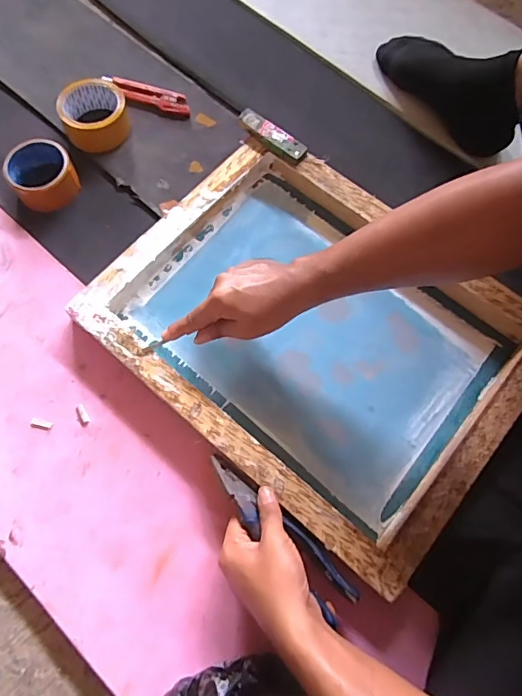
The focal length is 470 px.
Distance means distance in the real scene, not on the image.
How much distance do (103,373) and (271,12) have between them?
632mm

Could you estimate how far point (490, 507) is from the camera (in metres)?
0.526

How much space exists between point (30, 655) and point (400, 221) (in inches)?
22.31

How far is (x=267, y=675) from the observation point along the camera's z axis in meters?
0.442

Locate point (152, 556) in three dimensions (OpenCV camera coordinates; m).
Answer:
(-0.117, 0.222, 0.506)

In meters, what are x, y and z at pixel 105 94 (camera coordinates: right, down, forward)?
(-0.227, -0.368, 0.649)

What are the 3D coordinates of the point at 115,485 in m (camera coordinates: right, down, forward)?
(-0.164, 0.153, 0.523)

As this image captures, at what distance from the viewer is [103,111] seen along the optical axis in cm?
67.1

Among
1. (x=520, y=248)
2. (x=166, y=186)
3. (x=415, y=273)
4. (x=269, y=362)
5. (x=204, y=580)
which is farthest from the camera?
(x=166, y=186)

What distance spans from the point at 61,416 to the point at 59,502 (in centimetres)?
9.5

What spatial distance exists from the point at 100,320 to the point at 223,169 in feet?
0.847

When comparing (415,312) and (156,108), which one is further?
(156,108)

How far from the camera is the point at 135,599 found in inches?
19.26

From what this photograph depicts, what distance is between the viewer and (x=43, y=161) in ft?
2.041

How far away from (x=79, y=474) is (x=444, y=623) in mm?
407

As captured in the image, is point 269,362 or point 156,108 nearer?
point 269,362

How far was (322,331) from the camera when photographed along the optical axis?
57.5cm

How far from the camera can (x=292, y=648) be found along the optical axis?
0.394 metres

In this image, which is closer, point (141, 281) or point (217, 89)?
point (141, 281)

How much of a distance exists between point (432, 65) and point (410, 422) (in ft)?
1.622

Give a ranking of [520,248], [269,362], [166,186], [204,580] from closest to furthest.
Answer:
[520,248] < [204,580] < [269,362] < [166,186]

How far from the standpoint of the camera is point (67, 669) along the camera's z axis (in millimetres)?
485

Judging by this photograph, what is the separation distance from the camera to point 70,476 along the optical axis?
0.523m
